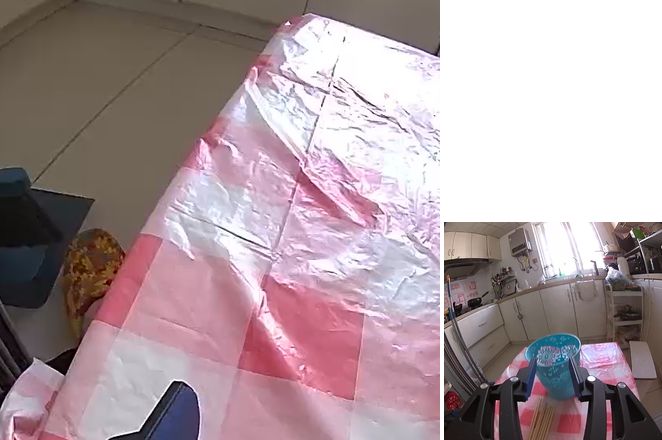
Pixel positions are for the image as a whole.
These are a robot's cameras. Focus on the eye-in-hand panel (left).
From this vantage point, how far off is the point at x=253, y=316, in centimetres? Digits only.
22.8
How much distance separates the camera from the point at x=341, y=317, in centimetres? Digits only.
23.3
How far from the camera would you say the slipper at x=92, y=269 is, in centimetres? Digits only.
66.0
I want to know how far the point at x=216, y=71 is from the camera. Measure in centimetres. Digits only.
122.3
